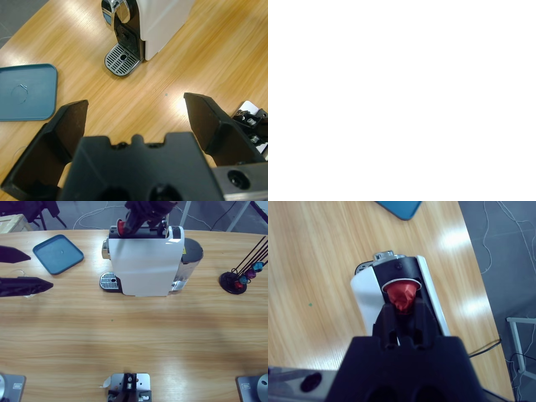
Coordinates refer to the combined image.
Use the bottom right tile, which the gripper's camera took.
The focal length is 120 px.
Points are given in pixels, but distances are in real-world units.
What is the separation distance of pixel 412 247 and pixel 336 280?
0.229 m

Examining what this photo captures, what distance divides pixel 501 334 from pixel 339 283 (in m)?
1.857

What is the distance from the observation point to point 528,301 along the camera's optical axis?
5.638 feet

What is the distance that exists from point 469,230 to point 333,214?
1.588 meters

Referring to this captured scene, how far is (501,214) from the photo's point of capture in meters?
1.622

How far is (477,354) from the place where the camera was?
1.379ft

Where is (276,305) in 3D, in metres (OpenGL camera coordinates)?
(-0.284, 0.004, -0.266)

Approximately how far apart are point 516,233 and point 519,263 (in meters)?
0.431

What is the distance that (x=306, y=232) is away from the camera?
28.9 centimetres

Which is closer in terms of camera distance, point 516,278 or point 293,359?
point 293,359

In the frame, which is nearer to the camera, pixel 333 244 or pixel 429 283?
pixel 429 283

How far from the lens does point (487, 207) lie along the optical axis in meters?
1.546

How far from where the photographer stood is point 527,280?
1.729m

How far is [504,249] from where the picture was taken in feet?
5.276

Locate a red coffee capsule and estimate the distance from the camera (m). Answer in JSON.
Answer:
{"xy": [402, 296], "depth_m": 0.113}

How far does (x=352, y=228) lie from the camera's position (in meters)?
0.321

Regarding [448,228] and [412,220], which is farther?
[448,228]

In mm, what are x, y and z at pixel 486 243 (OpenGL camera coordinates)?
(992, 788, -1511)
